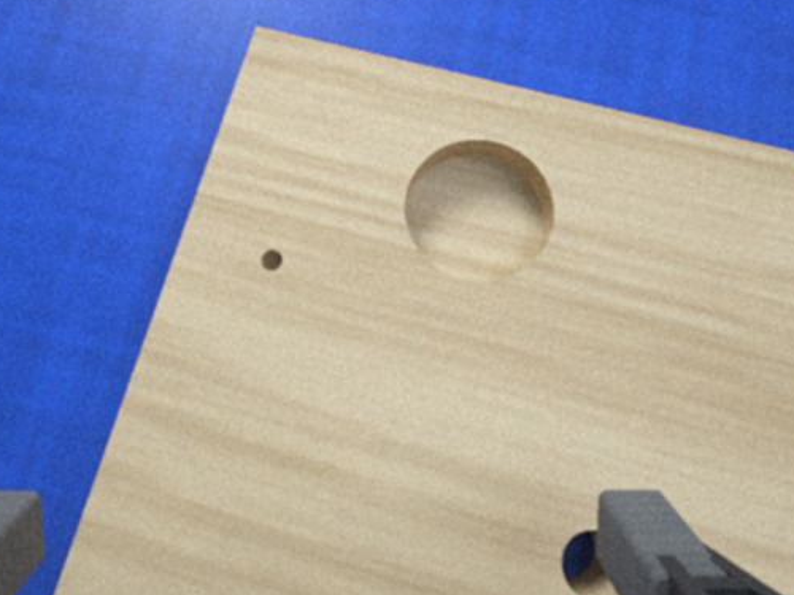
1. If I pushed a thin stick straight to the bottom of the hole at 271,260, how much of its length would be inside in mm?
9
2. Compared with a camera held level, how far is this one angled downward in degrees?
80
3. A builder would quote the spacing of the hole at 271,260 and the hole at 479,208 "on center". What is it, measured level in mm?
48
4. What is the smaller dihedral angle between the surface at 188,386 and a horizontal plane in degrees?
0
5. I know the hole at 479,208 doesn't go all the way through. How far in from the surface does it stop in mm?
11
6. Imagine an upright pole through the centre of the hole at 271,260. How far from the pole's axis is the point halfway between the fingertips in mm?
54
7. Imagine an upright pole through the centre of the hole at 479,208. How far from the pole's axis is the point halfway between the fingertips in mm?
72
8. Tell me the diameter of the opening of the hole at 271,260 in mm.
5
